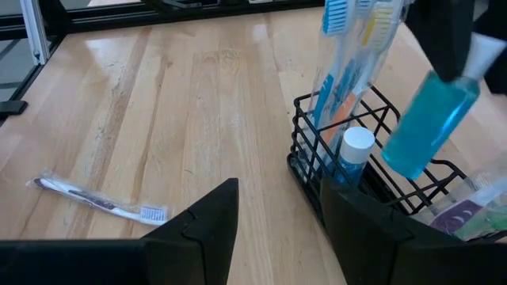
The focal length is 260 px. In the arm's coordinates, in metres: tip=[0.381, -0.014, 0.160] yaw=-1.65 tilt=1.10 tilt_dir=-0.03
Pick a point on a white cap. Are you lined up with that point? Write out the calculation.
White cap: at (482, 57)
Spot straight below the gripper: (281, 283)
Offset right in the picture ≈ 0.113 m
Offset up in the picture ≈ 0.068 m
Picture right, in the arm's axes = (cos(yaw), sin(yaw)) = (cos(-1.65), sin(-1.65)) = (-0.079, -0.997)
Picture up, in the arm's axes = (-sin(yaw), cos(yaw)) = (0.997, -0.079)
Move = offset right · picture right + offset up · picture up = 0.113 · (-0.079, -0.997) + 0.068 · (0.997, -0.079) = (0.059, -0.118) m
Target = tip + move = (0.381, -0.014) + (0.059, -0.118) = (0.440, -0.132) m
Length of the move = √(0.059² + (-0.118)²) = 0.132 m
Lined up (within 0.02 m)? 0.132 ≥ 0.02, so no
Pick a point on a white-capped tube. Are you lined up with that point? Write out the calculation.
White-capped tube: at (358, 144)
Spot straight below the gripper: (281, 283)
Offset right in the picture ≈ 0.063 m
Offset up in the picture ≈ 0.069 m
Picture right, in the arm's axes = (cos(yaw), sin(yaw)) = (cos(-1.65), sin(-1.65)) = (-0.079, -0.997)
Picture up, in the arm's axes = (-sin(yaw), cos(yaw)) = (0.997, -0.079)
Move = offset right · picture right + offset up · picture up = 0.063 · (-0.079, -0.997) + 0.069 · (0.997, -0.079) = (0.064, -0.068) m
Target = tip + move = (0.381, -0.014) + (0.064, -0.068) = (0.445, -0.082) m
Length of the move = √(0.064² + (-0.068)²) = 0.093 m
Lined up (within 0.02 m)? 0.093 ≥ 0.02, so no
